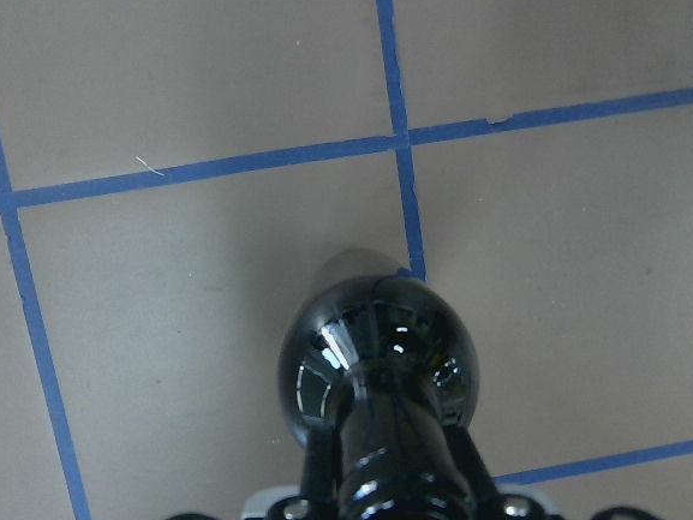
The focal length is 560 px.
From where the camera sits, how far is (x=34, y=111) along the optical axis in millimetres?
326

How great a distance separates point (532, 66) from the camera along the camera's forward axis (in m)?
0.342

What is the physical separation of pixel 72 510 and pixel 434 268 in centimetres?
28.7

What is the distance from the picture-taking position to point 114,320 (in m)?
0.348

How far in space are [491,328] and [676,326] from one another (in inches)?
5.04

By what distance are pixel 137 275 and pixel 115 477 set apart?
0.136 m

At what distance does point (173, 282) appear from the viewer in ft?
1.139

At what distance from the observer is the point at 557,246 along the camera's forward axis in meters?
0.361

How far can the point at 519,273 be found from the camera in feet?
1.187

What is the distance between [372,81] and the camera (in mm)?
336

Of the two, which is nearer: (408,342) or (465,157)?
(408,342)

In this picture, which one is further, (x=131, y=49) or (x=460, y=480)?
(x=131, y=49)

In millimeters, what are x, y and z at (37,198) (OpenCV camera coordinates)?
(-186, -37, 334)

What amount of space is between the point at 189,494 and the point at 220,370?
89 mm

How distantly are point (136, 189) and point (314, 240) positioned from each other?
0.368ft

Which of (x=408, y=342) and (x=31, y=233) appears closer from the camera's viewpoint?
(x=408, y=342)

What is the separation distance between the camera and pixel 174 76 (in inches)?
12.92

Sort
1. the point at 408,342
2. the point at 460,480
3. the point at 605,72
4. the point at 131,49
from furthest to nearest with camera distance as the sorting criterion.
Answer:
the point at 605,72 > the point at 131,49 > the point at 408,342 > the point at 460,480

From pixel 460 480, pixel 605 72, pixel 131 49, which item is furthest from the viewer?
pixel 605 72

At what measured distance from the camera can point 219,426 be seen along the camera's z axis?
36.4 cm

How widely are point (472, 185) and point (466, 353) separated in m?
0.179

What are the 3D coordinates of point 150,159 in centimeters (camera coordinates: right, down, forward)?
(-11.8, -6.1, 33.5)

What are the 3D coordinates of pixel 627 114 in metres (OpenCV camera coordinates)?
(0.178, -0.092, 0.351)
